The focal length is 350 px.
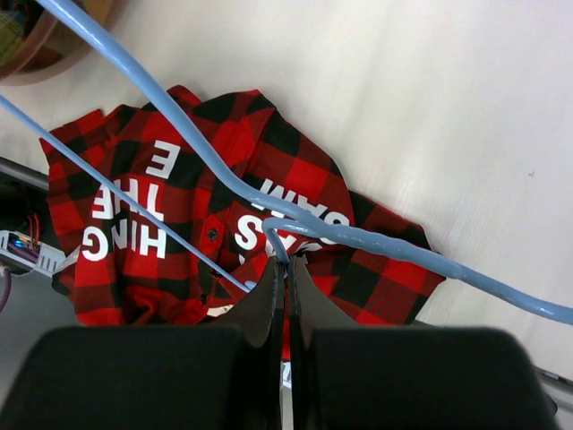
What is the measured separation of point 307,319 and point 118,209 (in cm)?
32.7

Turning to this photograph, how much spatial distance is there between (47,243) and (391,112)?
48.7 cm

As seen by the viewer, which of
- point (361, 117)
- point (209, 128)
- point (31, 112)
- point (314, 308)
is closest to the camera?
point (314, 308)

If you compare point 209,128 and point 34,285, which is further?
point 34,285

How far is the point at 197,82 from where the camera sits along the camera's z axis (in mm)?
416

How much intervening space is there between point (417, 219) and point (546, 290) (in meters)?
0.15

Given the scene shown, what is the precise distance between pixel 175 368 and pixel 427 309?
0.40m

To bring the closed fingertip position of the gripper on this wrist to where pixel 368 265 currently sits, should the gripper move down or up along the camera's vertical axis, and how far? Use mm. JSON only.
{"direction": "down", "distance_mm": 26}

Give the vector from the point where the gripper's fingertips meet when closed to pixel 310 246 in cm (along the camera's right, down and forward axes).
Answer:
(2.3, 1.0, 22.1)

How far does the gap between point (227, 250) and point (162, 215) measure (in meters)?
0.09

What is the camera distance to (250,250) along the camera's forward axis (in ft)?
1.21

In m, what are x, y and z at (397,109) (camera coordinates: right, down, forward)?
(0.115, -0.116, 0.372)

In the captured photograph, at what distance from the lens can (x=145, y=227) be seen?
1.196ft

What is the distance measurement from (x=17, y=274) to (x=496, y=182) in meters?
0.64

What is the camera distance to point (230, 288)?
366 mm

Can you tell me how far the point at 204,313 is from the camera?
1.376 ft

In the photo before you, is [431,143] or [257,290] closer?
[257,290]

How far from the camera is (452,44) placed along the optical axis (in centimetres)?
35.3

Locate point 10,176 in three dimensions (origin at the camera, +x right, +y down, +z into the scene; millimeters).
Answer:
(-394, -60, 488)

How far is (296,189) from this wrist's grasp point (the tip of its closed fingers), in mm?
228

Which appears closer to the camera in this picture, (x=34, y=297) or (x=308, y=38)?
(x=308, y=38)

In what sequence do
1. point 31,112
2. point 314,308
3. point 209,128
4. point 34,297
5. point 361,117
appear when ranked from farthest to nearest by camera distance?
1. point 34,297
2. point 31,112
3. point 361,117
4. point 209,128
5. point 314,308

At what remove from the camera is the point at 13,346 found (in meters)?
0.53

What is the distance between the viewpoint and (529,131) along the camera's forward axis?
0.35 metres

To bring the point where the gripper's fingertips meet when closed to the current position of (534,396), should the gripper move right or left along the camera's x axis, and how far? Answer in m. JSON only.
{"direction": "right", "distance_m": 0.024}

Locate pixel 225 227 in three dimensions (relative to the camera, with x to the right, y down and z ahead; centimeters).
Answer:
(-7.3, 1.0, 39.2)

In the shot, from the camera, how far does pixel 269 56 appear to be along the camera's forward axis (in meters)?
0.40
